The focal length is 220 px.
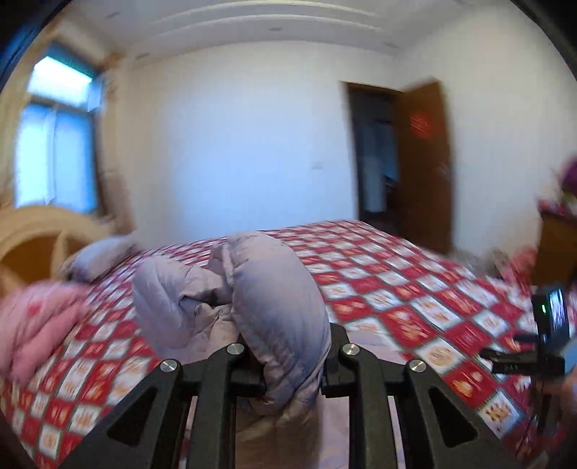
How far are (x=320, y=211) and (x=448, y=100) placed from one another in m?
1.970

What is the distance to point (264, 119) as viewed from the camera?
6.590 ft

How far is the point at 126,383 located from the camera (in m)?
0.304

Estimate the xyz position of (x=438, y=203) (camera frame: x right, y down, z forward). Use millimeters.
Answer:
(1653, -512, 2059)

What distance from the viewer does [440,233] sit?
6.903 ft

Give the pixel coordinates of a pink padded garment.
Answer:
(32,325)

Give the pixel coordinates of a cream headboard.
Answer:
(32, 231)

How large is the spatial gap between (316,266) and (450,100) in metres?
2.323

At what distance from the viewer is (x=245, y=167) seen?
6.904 feet

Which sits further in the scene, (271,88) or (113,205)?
(271,88)

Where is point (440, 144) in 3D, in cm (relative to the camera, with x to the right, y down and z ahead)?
(161.0, -112.4, 178.8)

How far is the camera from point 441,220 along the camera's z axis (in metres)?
2.056

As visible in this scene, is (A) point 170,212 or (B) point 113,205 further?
(A) point 170,212

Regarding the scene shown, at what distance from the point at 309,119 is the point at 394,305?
220.7cm

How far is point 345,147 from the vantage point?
2.276m

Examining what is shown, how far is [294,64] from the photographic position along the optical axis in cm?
186.6

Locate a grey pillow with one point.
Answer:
(97,256)

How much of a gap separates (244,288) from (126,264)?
4.574 feet

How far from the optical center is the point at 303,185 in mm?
2294

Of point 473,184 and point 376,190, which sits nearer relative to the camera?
point 473,184
